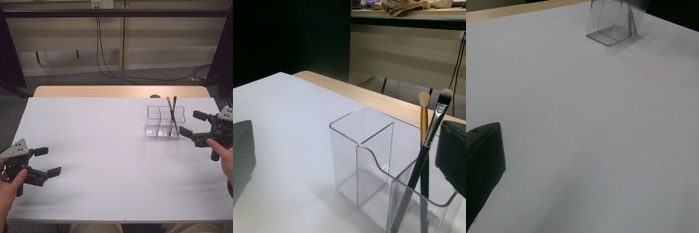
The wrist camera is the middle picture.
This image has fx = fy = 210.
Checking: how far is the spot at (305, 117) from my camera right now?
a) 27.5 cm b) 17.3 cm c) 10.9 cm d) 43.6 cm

d) 43.6 cm

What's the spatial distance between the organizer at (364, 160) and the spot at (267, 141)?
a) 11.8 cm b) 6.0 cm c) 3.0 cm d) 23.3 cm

d) 23.3 cm

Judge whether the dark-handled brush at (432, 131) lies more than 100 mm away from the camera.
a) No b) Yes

b) Yes

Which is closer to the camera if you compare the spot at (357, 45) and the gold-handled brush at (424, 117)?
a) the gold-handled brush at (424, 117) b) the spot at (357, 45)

a) the gold-handled brush at (424, 117)

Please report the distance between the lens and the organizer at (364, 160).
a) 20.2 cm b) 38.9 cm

a) 20.2 cm

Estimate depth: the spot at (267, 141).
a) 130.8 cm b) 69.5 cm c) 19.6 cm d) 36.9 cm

d) 36.9 cm

